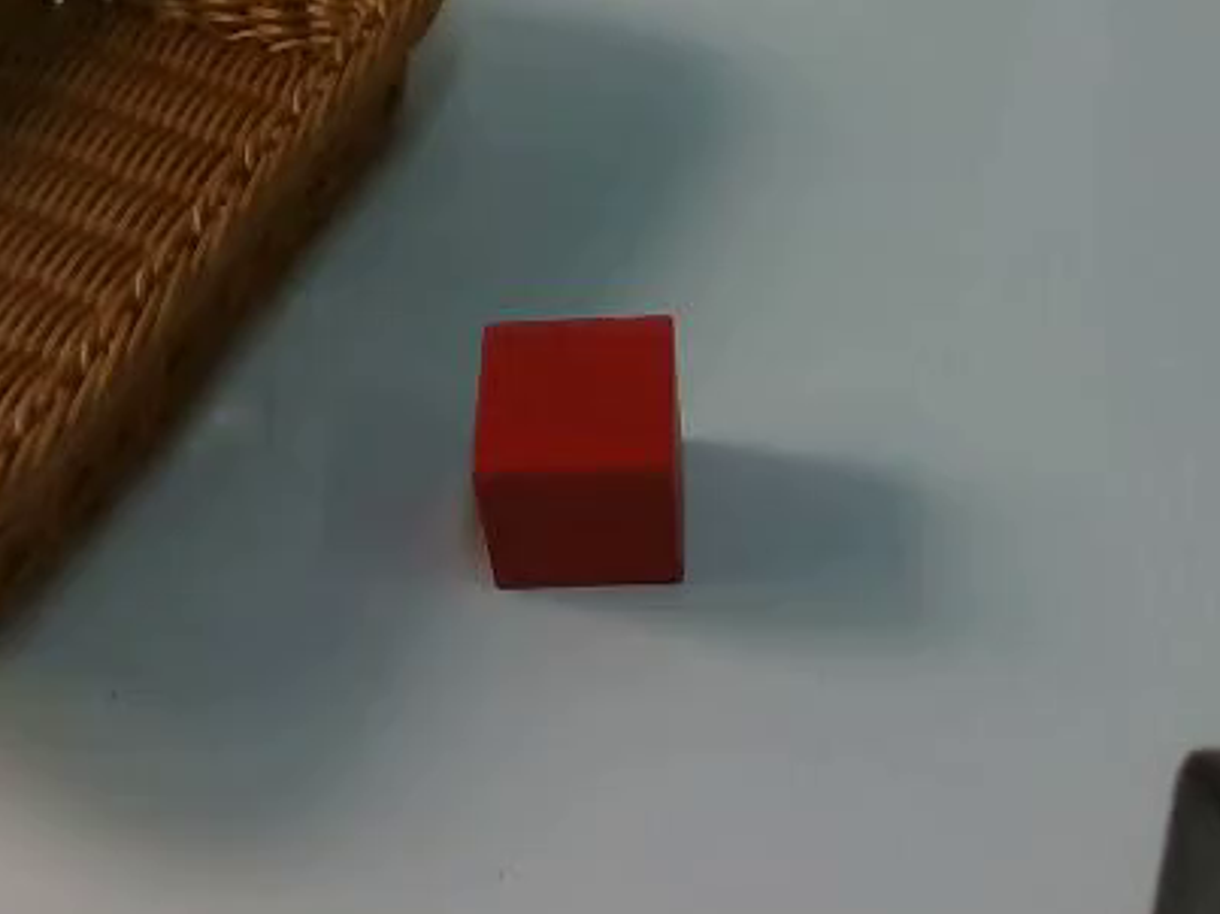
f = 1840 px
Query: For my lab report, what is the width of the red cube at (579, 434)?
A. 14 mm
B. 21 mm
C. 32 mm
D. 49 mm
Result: D. 49 mm
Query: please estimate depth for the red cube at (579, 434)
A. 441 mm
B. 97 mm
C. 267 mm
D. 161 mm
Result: A. 441 mm
